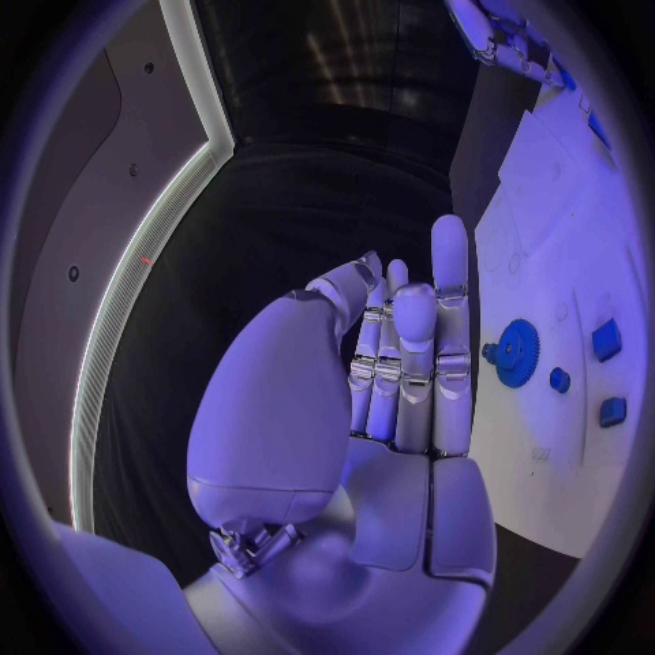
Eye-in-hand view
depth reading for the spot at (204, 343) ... 63.8 centimeters
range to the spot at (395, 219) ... 70.0 centimeters
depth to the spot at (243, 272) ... 70.9 centimeters
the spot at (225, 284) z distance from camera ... 70.3 centimeters
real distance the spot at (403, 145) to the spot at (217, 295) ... 116.4 centimeters
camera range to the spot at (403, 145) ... 82.0 centimeters
